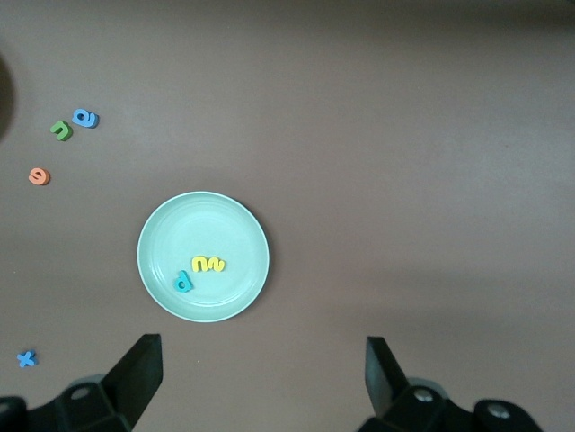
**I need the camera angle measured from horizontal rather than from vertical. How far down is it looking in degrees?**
85 degrees

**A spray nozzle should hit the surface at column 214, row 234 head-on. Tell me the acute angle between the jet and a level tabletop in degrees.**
89 degrees

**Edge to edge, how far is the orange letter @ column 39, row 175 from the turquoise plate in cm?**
17 cm

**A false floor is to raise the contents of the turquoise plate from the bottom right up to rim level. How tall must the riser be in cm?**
2 cm

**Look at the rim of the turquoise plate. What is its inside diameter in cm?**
19 cm

